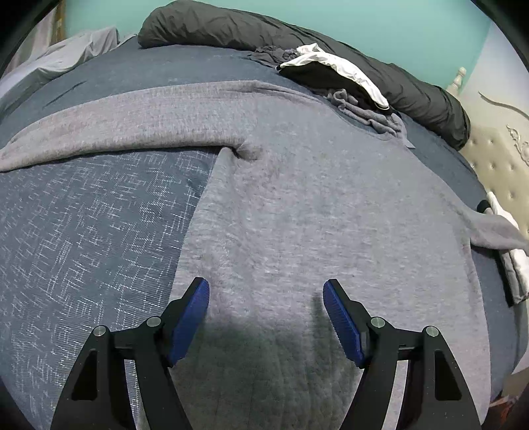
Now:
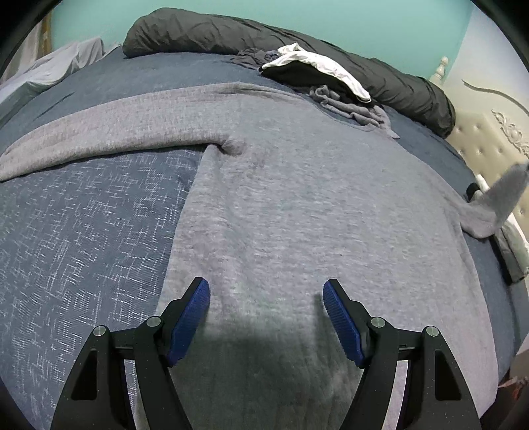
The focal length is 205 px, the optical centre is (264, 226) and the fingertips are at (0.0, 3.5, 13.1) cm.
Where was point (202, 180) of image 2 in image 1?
[216, 187]
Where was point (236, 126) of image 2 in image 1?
[252, 129]
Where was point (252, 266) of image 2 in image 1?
[262, 286]
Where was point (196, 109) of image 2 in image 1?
[211, 107]
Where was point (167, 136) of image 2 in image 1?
[179, 135]
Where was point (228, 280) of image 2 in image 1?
[236, 297]
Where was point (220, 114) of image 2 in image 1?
[235, 114]
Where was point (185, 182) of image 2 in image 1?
[195, 186]
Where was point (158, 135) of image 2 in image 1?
[170, 133]
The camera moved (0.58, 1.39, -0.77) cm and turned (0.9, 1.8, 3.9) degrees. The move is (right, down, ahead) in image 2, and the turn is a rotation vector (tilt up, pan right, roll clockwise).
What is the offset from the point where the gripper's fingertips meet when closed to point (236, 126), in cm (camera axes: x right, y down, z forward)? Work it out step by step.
Same point in image 1: (252, 129)
Lens distortion: small
With the camera's turn undone = (252, 129) rotated by (-0.9, -1.8, -3.9) degrees = (239, 134)
Shift in y = 134 - 126 = 8 px, too small to triangulate
Depth by eye: about 23.1 cm
Right of the camera: about -3.6 cm
Down from the camera: about -12.3 cm
Offset = (right, down, depth) - fingertips = (-3.6, -12.3, 23.1) - (0.0, 3.5, 13.1) = (-3.6, -15.8, 10.0) cm
Between the fingers? no
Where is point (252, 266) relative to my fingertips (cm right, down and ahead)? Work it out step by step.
Same point in image 1: (262, 286)
Lens distortion: small
With the camera's turn undone = (262, 286) rotated by (-0.9, -1.8, -3.9) degrees = (260, 290)
Shift in y = 290 - 266 = 24 px
Pixels from centre = 290 - 226 = 64 px
Depth = (focal length * move down - pixels from centre * move ahead) / shift = (205 * 1.39 - 64 * (-0.77)) / 24 = (284.95 - (-49.28)) / 24 = 334.23 / 24 = 13.9 cm
Right of the camera = (x - centre x) * depth / focal length = (252 - 264) * 13.9 / 205 = -0.8 cm
Down from the camera = (y - centre y) * depth / focal length = (266 - 226) * 13.9 / 205 = 2.7 cm
Offset = (right, down, depth) - fingertips = (-0.8, 2.7, 13.9) - (0.0, 3.5, 13.1) = (-0.8, -0.8, 0.8) cm
Between the fingers? maybe
